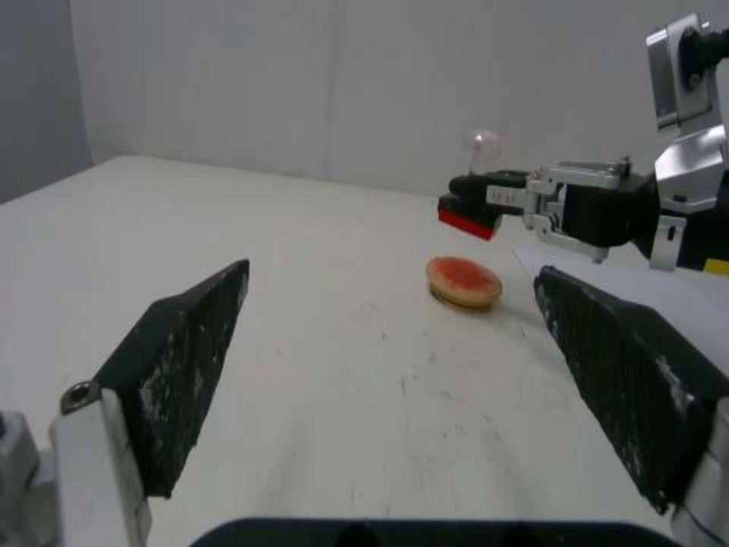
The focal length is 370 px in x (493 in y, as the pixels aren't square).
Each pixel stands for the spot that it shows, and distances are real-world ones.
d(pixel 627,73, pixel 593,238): 14 inches
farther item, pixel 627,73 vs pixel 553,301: Pixel 627,73
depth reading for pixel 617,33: 20 inches
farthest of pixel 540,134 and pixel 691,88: Pixel 540,134
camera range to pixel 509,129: 23 inches
